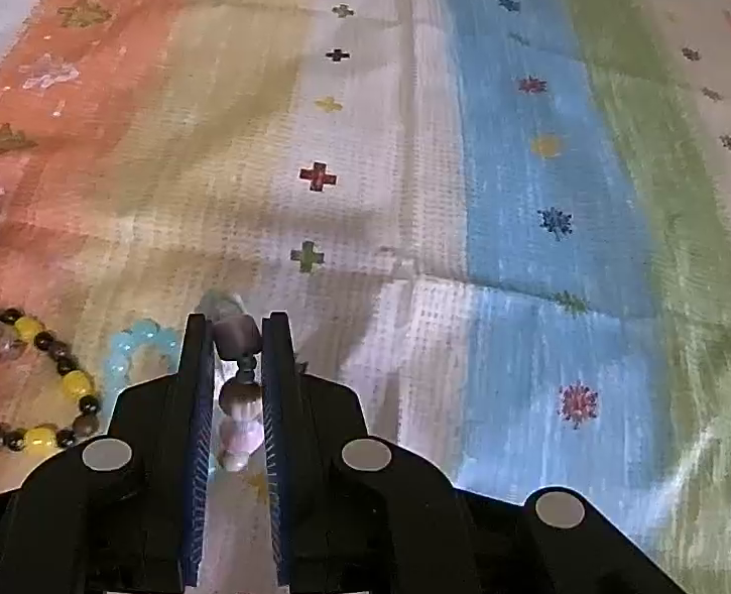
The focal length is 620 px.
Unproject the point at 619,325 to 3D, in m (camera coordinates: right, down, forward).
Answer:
(0.138, 0.019, 0.317)

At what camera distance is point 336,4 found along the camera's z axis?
0.428 m

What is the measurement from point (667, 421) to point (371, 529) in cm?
26.7

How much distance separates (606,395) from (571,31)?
1.052ft

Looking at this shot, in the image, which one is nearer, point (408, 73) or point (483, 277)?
point (483, 277)

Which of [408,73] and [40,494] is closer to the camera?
[40,494]

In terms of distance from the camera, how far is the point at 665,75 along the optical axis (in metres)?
0.460

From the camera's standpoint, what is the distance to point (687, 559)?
0.256m

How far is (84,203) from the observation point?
0.303m

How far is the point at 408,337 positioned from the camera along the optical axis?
0.292 metres

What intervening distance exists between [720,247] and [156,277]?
13.66 inches

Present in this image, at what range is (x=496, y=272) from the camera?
0.322m

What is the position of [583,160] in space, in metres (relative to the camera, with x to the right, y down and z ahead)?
(0.144, -0.082, 0.381)

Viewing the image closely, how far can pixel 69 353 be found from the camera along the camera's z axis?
0.262 meters

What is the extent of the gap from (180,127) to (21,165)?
0.097 meters

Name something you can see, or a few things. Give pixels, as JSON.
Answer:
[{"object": "pale bead bracelet", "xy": [239, 388]}]

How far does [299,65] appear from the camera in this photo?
38.5 cm

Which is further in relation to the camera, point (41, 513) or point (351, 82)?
point (351, 82)
